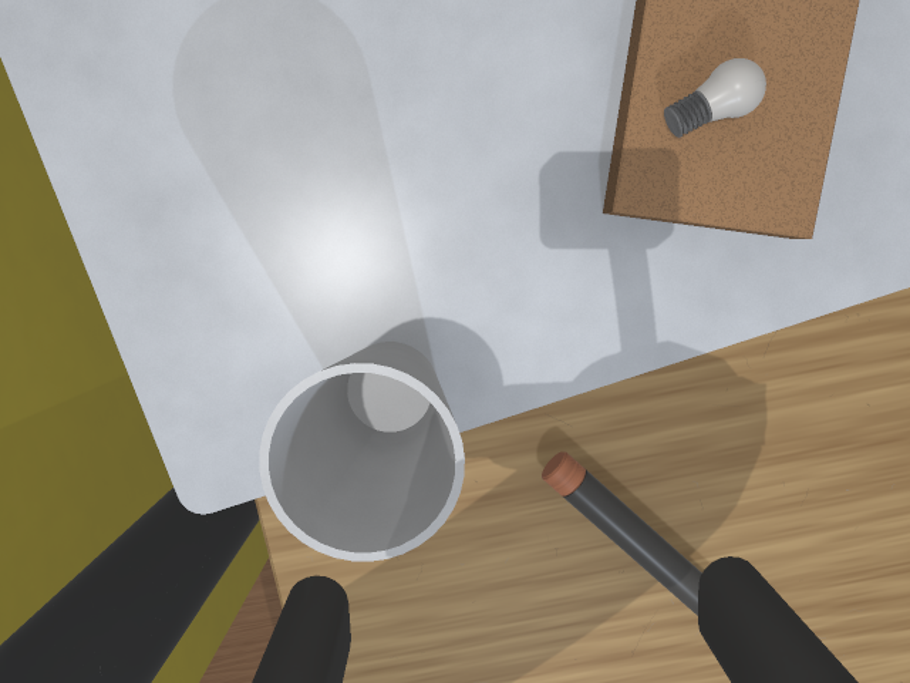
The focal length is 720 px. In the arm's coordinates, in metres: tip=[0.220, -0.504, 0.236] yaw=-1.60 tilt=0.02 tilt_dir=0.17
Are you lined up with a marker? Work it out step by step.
Marker: pixel (623, 527)
Going straight down, the gripper lands at: (483, 411)
Offset right in the image ≈ 0.064 m
Offset up in the image ≈ -0.054 m
Image right, in the arm's axes = (cos(yaw), sin(yaw)) = (cos(-1.60), sin(-1.60)) = (-0.029, -1.000)
Image up, in the arm's axes = (-sin(yaw), cos(yaw)) = (1.000, -0.029)
Move = offset right × image right + offset up × image up = 0.064 × (-0.029, -1.000) + (-0.054) × (1.000, -0.029) = (-0.056, -0.062) m
Goal = tip + move = (0.220, -0.504) + (-0.056, -0.062) = (0.164, -0.566) m
Length of the move = √((-0.056)² + (-0.062)²) = 0.084 m
Lined up (within 0.02 m)? 0.084 ≥ 0.02, so no
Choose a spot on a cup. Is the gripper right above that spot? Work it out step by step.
Cup: pixel (364, 456)
Going straight down, the gripper lands at: (483, 411)
Offset right in the image ≈ -0.053 m
Offset up in the image ≈ -0.008 m
Image right, in the arm's axes = (cos(yaw), sin(yaw)) = (cos(-1.60), sin(-1.60)) = (-0.029, -1.000)
Image up, in the arm's axes = (-sin(yaw), cos(yaw)) = (1.000, -0.029)
Move = offset right × image right + offset up × image up = -0.053 × (-0.029, -1.000) + (-0.008) × (1.000, -0.029) = (-0.006, 0.053) m
Goal = tip + move = (0.220, -0.504) + (-0.006, 0.053) = (0.214, -0.451) m
Length of the move = √((-0.006)² + 0.053²) = 0.053 m
Lined up (within 0.02 m)? 0.053 ≥ 0.02, so no
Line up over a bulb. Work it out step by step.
Bulb: pixel (718, 97)
Going straight down, the gripper lands at: (483, 411)
Offset right in the image ≈ 0.096 m
Offset up in the image ≈ 0.134 m
Image right, in the arm's axes = (cos(yaw), sin(yaw)) = (cos(-1.60), sin(-1.60)) = (-0.029, -1.000)
Image up, in the arm's axes = (-sin(yaw), cos(yaw)) = (1.000, -0.029)
Move = offset right × image right + offset up × image up = 0.096 × (-0.029, -1.000) + 0.134 × (1.000, -0.029) = (0.131, -0.100) m
Goal = tip + move = (0.220, -0.504) + (0.131, -0.100) = (0.351, -0.604) m
Length of the move = √(0.131² + (-0.100)²) = 0.165 m
Lined up before the move (within 0.02 m)? 0.165 ≥ 0.02, so no
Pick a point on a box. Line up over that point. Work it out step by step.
Box: pixel (742, 152)
Going straight down, the gripper lands at: (483, 411)
Offset right in the image ≈ 0.114 m
Offset up in the image ≈ 0.114 m
Image right, in the arm's axes = (cos(yaw), sin(yaw)) = (cos(-1.60), sin(-1.60)) = (-0.029, -1.000)
Image up, in the arm's axes = (-sin(yaw), cos(yaw)) = (1.000, -0.029)
Move = offset right × image right + offset up × image up = 0.114 × (-0.029, -1.000) + 0.114 × (1.000, -0.029) = (0.111, -0.117) m
Goal = tip + move = (0.220, -0.504) + (0.111, -0.117) = (0.331, -0.621) m
Length of the move = √(0.111² + (-0.117)²) = 0.161 m
Lined up before the move (within 0.02 m)? 0.161 ≥ 0.02, so no
